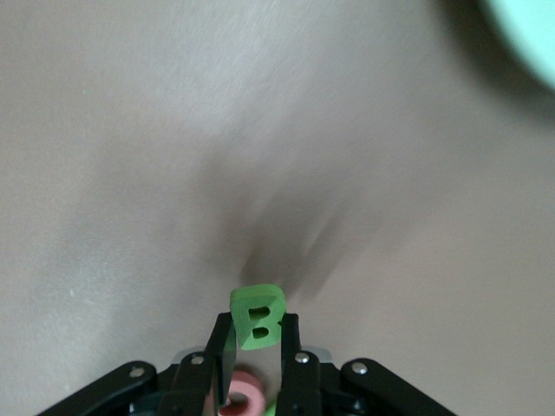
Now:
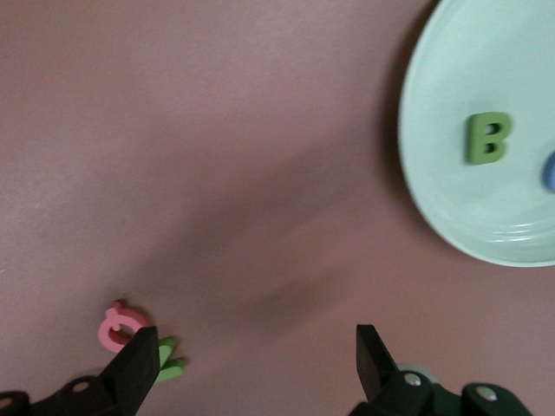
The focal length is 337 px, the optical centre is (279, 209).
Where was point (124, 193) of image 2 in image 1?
[165, 235]
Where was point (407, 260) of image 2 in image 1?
[534, 168]
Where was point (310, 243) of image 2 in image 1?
[408, 198]
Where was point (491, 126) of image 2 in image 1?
out of view
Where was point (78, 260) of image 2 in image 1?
[146, 337]
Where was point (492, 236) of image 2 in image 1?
out of view
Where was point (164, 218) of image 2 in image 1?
[224, 245]
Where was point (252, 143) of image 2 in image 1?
[291, 104]
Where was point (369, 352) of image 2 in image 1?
on the gripper
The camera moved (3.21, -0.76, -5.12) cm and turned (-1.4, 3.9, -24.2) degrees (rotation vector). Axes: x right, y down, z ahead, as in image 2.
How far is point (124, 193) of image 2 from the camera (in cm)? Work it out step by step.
In image 1: (165, 235)
Lens distortion: small
Without the rotation = (165, 235) rotated by (1.4, -3.9, 24.2) degrees = (140, 172)
Shift in y = 172 - 193 = -21 px
Pixels from centre = 172 - 209 = -37 px
Depth = (focal length * move down - pixels from centre * move ahead) / shift = (337 * (-0.76) - (-37) * (-5.12)) / (-21) = (-256.12 - 189.44) / (-21) = -445.56 / (-21) = 21.2 cm
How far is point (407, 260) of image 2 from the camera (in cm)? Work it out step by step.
In image 1: (534, 168)
Lens distortion: small
Without the rotation = (534, 168) rotated by (1.4, -3.9, 24.2) degrees = (496, 261)
Shift in x = 496 - 407 = 89 px
Pixels from centre = 496 - 279 = 217 px
Depth = (focal length * move right - pixels from centre * move ahead) / shift = (337 * 3.21 - 217 * (-5.12)) / 89 = (1081.77 - (-1111.04)) / 89 = 2192.81 / 89 = 24.6 cm
